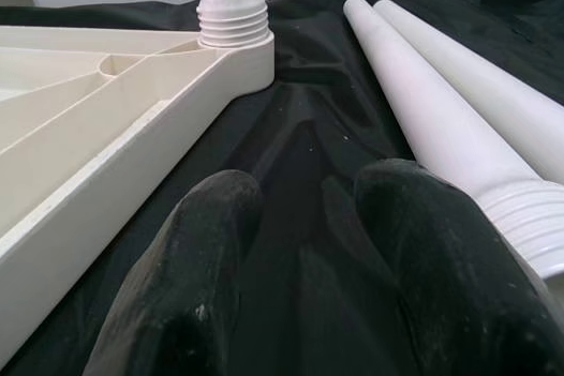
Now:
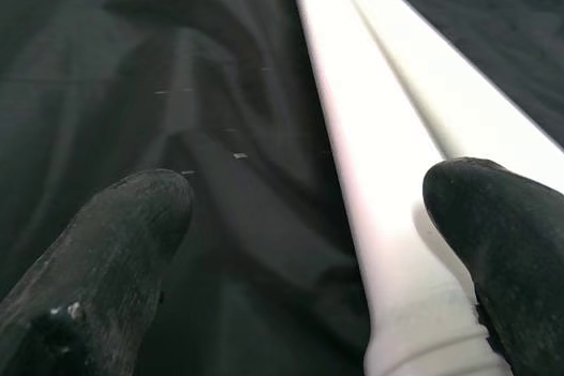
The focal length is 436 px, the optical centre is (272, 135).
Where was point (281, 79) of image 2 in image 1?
[366, 95]
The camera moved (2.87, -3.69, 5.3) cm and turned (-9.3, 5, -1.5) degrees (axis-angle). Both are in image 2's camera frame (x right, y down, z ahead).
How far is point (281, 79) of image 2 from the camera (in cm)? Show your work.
Match in image 1: (366, 95)
Lens distortion: small
Without the rotation = (366, 95) rotated by (9.3, -5, 1.5) degrees = (331, 25)
Parallax in y = 25 - 79 = -54 px
Pixels from centre = 25 - 135 = -110 px
Depth = (focal length × move down - pixels from centre × move ahead) / parallax = (436 × (-3.69) - (-110) × 5.3) / (-54) = (-1608.84 - (-583)) / (-54) = -1025.84 / (-54) = 19.0 cm
